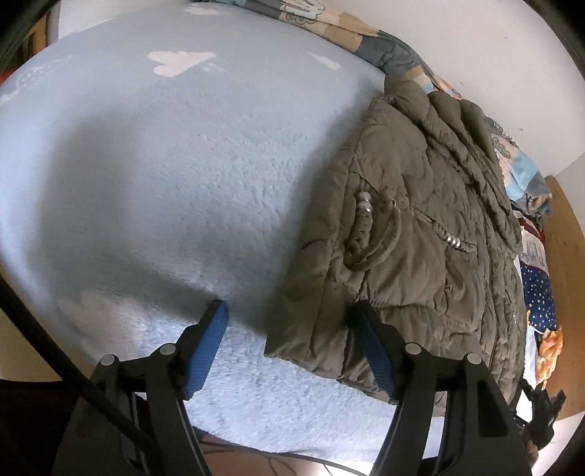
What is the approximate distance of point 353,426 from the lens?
11.4cm

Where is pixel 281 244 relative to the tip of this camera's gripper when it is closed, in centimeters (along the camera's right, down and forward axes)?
(-0.5, -3.5, 1.0)

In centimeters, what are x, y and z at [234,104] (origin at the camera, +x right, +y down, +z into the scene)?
(-5.3, -13.2, 17.8)

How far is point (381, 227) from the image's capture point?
0.452ft

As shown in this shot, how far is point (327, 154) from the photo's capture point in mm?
195

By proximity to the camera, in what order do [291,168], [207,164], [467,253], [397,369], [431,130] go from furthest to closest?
[431,130] > [467,253] > [291,168] > [207,164] > [397,369]

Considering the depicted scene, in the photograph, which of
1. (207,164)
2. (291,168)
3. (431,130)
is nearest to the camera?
(207,164)

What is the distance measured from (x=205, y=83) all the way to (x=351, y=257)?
8.65 inches

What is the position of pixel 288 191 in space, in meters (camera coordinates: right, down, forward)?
(-0.002, -0.038, 0.159)

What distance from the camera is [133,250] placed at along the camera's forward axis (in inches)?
4.06

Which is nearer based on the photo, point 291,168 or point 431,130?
point 291,168

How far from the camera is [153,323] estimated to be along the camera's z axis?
9.5 cm

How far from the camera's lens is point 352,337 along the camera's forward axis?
108mm

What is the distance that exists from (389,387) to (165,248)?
12.5cm

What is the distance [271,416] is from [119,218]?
0.15 metres

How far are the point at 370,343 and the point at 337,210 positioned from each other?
0.271 feet

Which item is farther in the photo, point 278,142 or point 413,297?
point 278,142

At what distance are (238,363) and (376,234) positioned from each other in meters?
0.11

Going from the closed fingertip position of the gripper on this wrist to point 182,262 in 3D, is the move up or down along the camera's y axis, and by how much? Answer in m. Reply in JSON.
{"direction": "up", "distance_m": 0.025}

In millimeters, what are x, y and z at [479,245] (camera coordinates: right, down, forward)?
(238, 1, 210)

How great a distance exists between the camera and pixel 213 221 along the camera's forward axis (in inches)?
5.06

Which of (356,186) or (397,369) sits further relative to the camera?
(356,186)

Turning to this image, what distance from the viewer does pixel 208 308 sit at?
0.328 feet

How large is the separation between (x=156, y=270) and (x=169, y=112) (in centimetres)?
13.6

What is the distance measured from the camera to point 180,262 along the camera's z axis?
0.11 m

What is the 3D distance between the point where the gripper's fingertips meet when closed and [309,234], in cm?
4.2

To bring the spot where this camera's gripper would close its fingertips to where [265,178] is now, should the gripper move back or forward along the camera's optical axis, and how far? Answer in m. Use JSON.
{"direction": "forward", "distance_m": 0.025}
